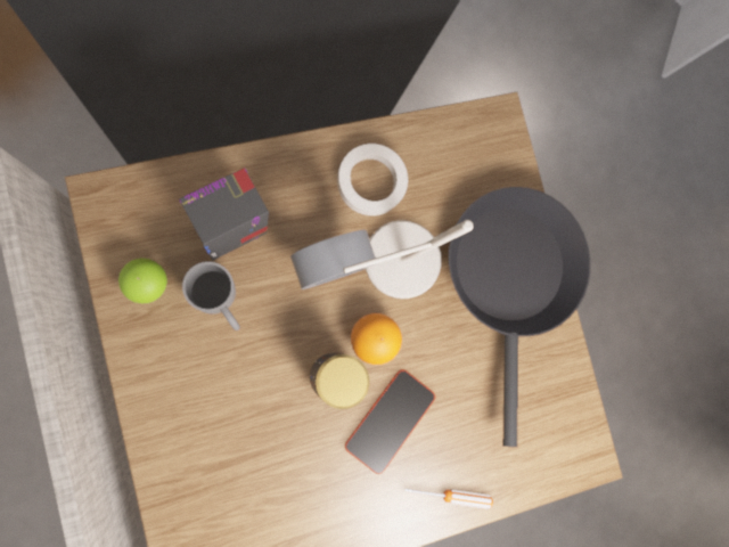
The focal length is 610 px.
Prompt: For this image, is the camera closer to the mug seen at x=211, y=290 or not, when compared with the surface at x=581, y=315?
Response: Yes.

Prompt: For this image, is the camera closer to the surface at x=639, y=187 or not, when compared with the box seen at x=227, y=213?
Response: No.

Prompt: For this image, is the camera closer to the surface at x=145, y=72 or not, when compared with the surface at x=137, y=215?
Response: No.

Prompt: For this image, is the camera closer to the surface at x=686, y=162 or not, when compared with the phone seen at x=390, y=422?
Response: No.

Prompt: For this image, is the camera closer to the surface at x=465, y=279 or not, when compared with the can seen at x=340, y=380?
Response: No.

Prompt: Is the separation between the surface at x=137, y=293 and the camera under 1000 mm?
Response: Yes.

